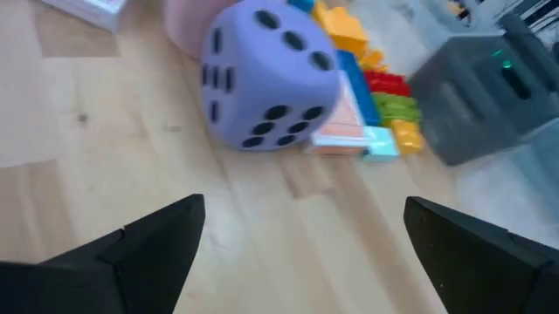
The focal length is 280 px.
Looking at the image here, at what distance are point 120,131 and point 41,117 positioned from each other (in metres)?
0.042

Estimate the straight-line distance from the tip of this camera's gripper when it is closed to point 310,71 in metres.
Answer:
0.098

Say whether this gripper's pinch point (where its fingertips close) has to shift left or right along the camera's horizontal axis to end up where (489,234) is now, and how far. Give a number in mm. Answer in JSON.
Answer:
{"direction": "right", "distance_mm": 44}

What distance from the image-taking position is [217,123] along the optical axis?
194 mm

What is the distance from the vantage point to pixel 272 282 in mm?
188

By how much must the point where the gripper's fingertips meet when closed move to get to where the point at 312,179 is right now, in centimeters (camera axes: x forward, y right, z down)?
(13.3, 1.7, -0.1)

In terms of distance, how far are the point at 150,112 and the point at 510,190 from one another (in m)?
0.462

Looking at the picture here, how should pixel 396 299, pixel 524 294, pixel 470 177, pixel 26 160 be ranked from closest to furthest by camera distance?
pixel 524 294 → pixel 26 160 → pixel 396 299 → pixel 470 177

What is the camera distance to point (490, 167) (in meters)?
0.396

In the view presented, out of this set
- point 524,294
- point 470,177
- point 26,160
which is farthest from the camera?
point 470,177

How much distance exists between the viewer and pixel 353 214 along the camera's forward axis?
24.5 centimetres

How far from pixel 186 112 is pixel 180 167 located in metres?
0.045

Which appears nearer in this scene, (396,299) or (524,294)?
(524,294)

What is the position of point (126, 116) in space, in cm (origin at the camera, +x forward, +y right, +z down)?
(19.2, -10.4, -2.8)

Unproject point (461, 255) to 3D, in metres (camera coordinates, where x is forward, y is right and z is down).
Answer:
(0.079, 0.051, 0.027)

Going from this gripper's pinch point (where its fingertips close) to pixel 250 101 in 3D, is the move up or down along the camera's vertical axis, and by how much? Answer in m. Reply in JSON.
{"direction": "up", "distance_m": 0.052}

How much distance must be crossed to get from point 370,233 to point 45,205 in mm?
227

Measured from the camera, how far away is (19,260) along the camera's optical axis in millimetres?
137

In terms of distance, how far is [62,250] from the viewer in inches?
5.73

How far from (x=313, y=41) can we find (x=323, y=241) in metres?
0.146

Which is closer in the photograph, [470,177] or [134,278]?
[134,278]

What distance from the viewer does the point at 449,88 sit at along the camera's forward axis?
0.318 metres

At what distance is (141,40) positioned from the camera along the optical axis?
22.5 cm

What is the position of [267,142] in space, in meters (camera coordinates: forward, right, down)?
(0.213, -0.009, -0.012)

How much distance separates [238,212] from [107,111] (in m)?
0.110

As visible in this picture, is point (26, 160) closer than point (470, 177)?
Yes

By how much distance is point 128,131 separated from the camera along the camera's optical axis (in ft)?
0.619
